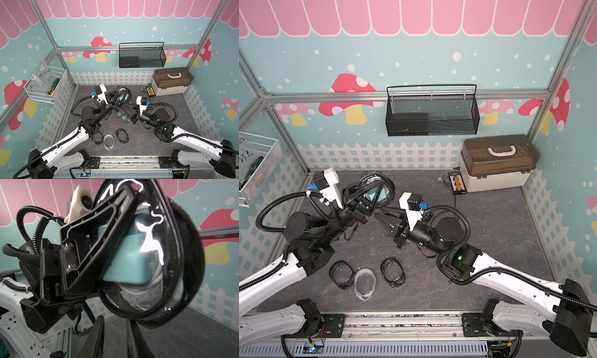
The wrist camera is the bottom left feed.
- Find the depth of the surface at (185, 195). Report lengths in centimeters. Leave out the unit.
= 55.5
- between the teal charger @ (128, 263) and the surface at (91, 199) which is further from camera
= surface at (91, 199)
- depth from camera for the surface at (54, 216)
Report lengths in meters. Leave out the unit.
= 0.157
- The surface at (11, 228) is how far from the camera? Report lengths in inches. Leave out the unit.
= 17.5
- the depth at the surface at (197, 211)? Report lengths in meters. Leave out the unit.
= 0.529
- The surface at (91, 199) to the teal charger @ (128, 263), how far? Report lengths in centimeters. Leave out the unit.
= 12.2
